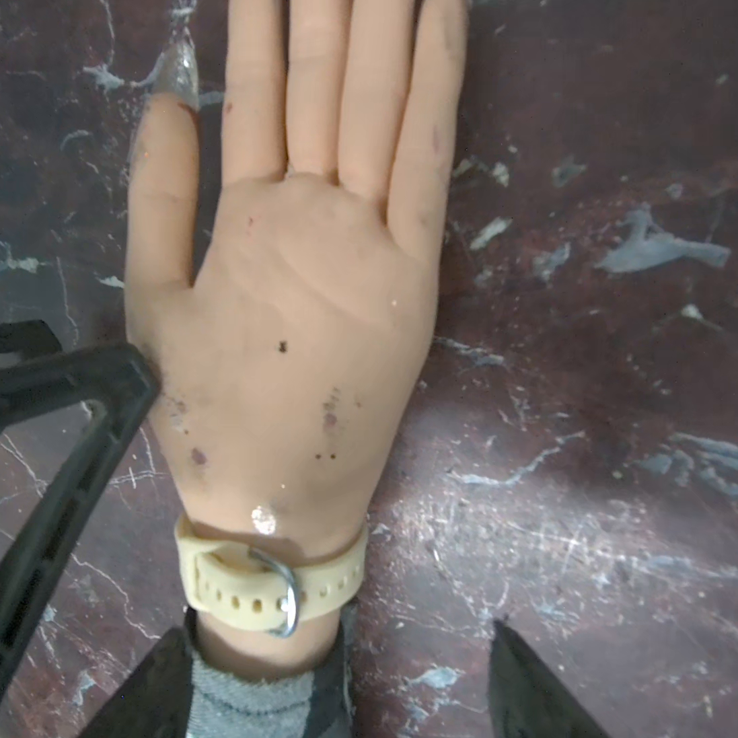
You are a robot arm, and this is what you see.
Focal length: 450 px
(1) Tell me the along-axis distance from the gripper's tips to the strap. Tell me briefly.
Solution: Still 2.0 cm.
(2) Find the left/right offset of the strap relative to the tips of the gripper. Tell me briefly.
Solution: Roughly 2.7 cm left for the strap.
